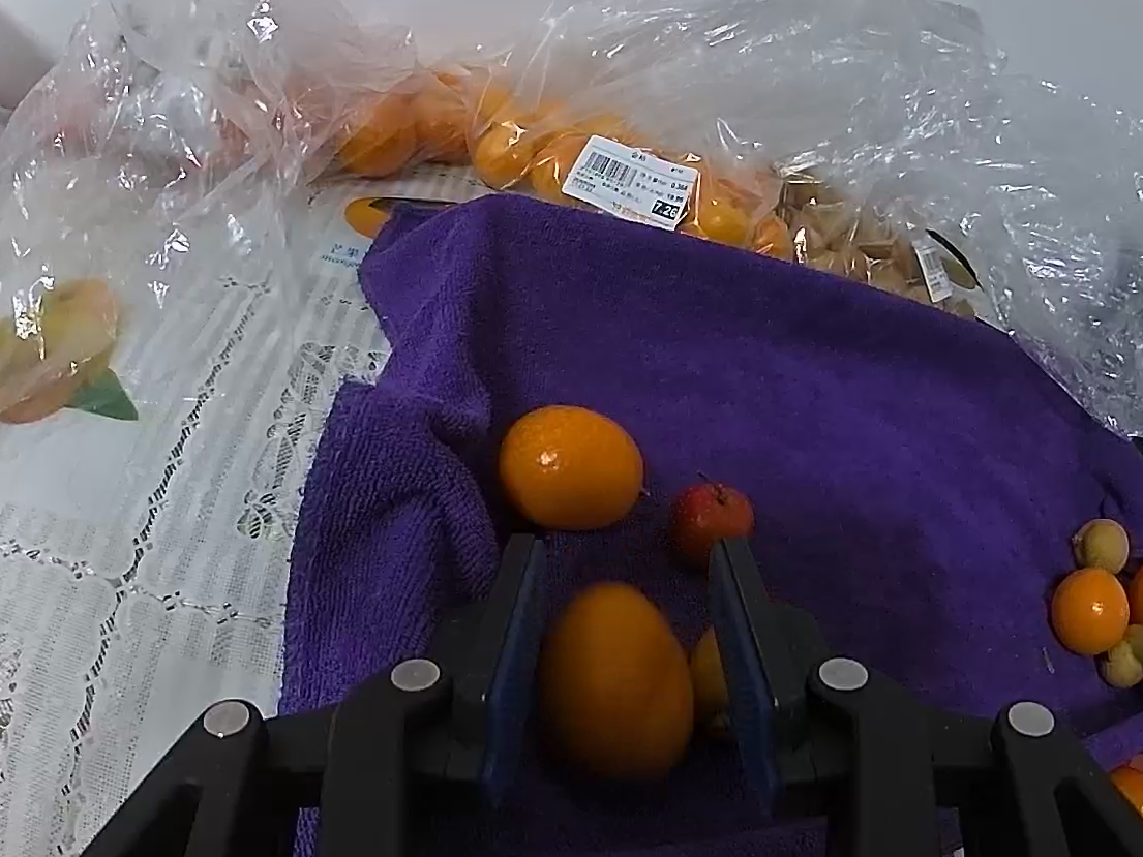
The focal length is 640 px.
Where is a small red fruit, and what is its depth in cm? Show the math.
Location: (709, 513)
Endpoints: (673, 546), (742, 493)
Apparent size = √((742 - 673)² + (546 - 493)²) = 87 px
True size ≈ 2.3 cm
Distance = focal length × true size / apparent size = 640 × 2.3 / 87 = 16.9 cm
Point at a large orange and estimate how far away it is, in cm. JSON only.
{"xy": [1088, 606], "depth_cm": 17.2}
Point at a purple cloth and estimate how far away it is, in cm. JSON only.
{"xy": [922, 476], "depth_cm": 22.6}
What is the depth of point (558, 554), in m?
0.154
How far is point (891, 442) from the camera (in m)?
0.235
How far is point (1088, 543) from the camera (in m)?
0.209
